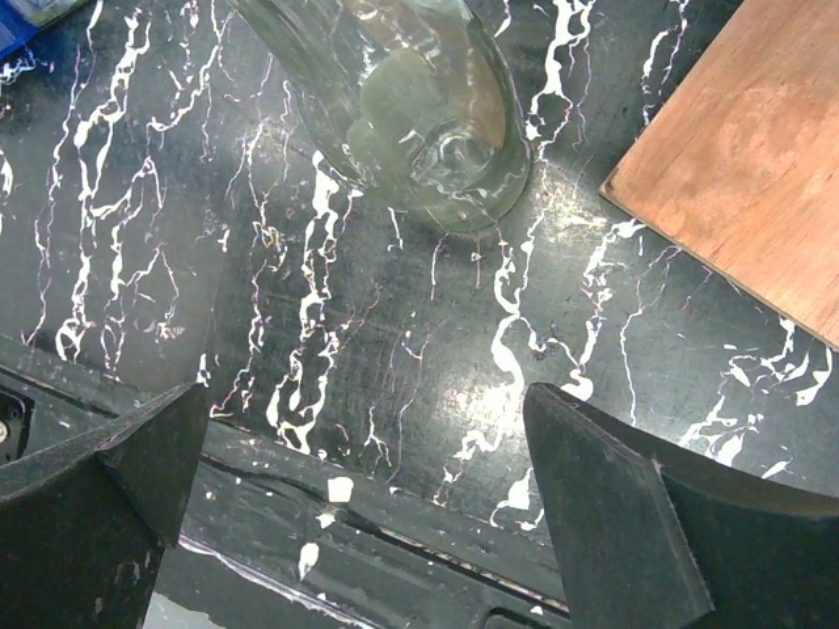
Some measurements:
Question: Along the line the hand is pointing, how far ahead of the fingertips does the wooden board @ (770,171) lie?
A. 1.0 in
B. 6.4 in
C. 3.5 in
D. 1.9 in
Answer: B.

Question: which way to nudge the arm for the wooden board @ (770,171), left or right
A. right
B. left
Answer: A.

